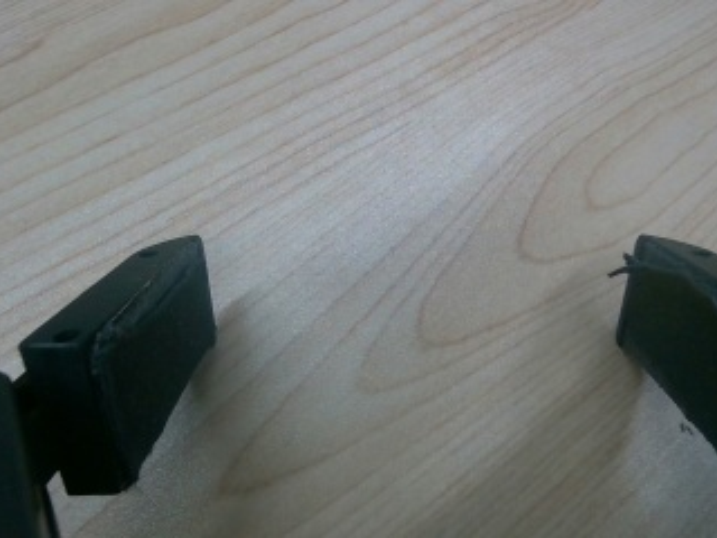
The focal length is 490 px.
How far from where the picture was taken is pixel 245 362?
0.325 ft

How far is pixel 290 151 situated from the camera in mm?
120

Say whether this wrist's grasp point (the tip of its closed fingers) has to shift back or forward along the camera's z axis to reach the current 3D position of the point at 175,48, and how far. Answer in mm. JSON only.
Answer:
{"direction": "forward", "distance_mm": 25}

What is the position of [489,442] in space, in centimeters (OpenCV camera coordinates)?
(2.5, 3.3, 9.1)

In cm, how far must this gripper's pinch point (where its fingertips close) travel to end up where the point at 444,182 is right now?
2.3

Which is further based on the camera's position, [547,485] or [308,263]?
[308,263]

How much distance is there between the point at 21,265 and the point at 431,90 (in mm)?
105

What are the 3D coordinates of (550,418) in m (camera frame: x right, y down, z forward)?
(0.037, 0.029, 0.092)

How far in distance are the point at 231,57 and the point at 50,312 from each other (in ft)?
0.259

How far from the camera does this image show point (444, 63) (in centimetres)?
13.0

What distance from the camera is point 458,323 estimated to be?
0.329 ft

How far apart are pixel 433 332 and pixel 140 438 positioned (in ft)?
0.185

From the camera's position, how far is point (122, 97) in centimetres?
12.9

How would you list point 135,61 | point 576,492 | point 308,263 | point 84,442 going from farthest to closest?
1. point 135,61
2. point 308,263
3. point 576,492
4. point 84,442

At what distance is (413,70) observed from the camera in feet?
0.424

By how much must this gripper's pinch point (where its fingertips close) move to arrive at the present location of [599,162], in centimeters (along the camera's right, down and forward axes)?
(4.3, -2.8, 0.4)

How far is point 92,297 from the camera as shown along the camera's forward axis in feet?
0.227

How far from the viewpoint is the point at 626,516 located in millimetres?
84

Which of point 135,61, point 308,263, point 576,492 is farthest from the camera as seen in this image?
point 135,61

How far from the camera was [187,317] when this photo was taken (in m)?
0.080

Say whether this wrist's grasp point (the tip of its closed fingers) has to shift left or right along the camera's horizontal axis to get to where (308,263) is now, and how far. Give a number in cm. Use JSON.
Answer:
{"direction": "left", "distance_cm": 2.6}

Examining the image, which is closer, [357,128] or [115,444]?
[115,444]

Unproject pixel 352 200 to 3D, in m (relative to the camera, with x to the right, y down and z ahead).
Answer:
(-0.001, -0.016, 0.113)

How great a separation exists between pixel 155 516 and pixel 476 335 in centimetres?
6.9

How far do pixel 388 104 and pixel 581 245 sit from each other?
0.194 ft

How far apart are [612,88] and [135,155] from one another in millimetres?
123
